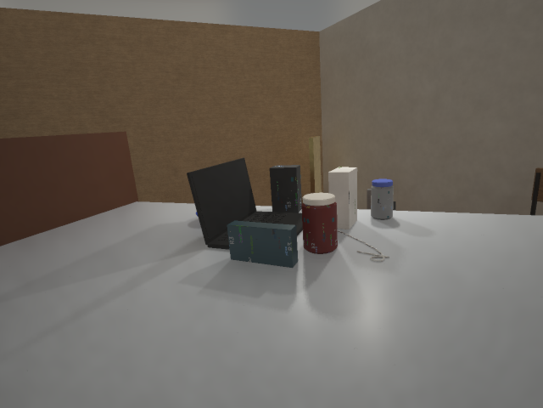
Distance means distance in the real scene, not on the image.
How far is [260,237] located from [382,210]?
45.1 centimetres

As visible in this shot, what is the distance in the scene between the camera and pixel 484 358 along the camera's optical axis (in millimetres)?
404

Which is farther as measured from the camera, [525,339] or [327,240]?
[327,240]

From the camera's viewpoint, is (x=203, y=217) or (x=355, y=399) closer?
(x=355, y=399)

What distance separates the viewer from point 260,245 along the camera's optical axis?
28.08 inches

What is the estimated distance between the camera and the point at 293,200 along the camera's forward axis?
3.625 feet

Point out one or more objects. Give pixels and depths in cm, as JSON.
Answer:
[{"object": "box", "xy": [286, 188], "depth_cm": 110.1}, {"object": "laptop", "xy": [229, 201], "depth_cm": 96.9}]

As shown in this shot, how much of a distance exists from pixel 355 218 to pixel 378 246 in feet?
0.661

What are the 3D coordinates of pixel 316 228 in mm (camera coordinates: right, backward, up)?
(108, -735, -57)

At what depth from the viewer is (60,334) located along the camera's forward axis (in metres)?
0.515

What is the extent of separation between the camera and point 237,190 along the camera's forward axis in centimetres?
102.1

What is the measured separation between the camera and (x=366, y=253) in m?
0.736

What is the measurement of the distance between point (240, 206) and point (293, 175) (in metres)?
0.216

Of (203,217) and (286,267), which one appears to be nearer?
(286,267)

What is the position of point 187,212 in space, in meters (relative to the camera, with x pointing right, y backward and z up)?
(-0.337, -1.235, -0.032)

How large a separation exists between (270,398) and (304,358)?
3.03 inches

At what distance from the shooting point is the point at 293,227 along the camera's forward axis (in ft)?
2.253

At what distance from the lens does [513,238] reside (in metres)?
0.768
